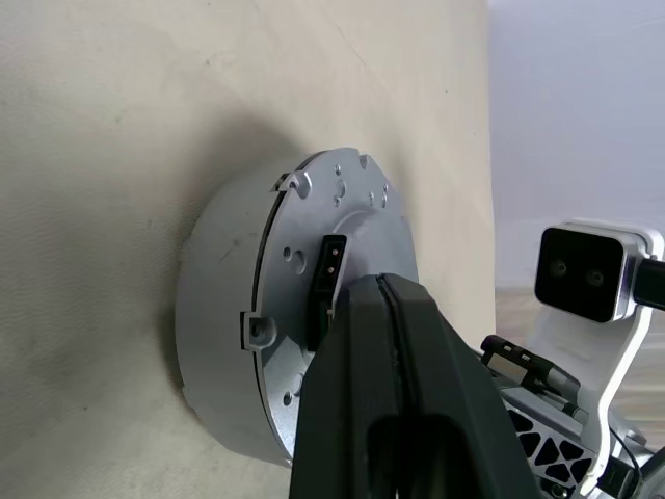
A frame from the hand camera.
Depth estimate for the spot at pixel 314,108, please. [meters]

Approximately 0.174 m.

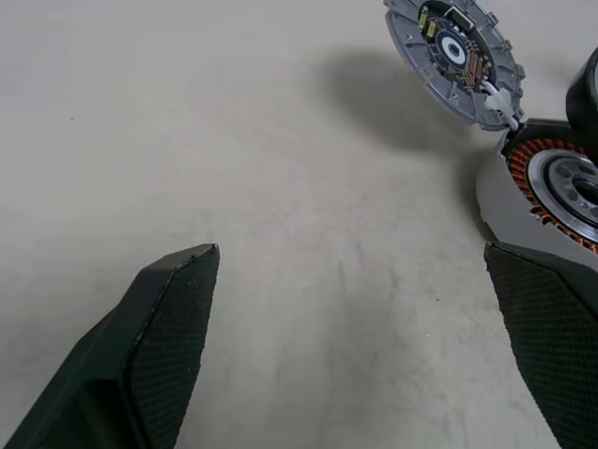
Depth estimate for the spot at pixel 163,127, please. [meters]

Approximately 0.146 m.

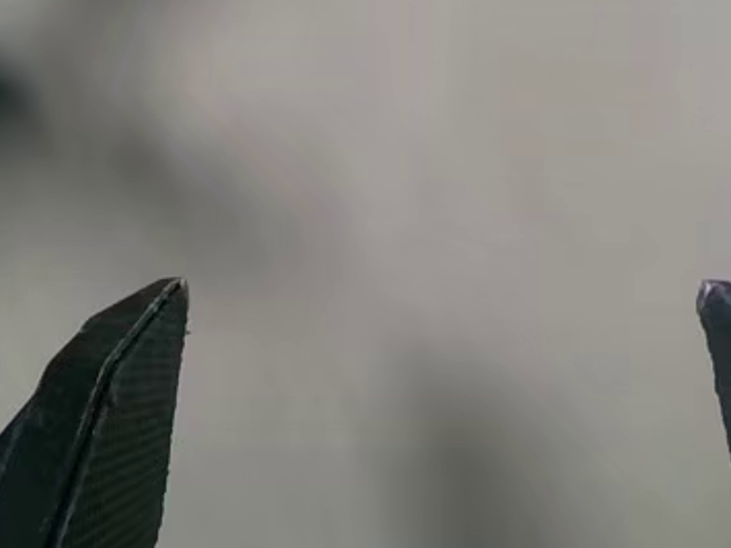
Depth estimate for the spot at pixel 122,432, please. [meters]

Approximately 0.078 m.

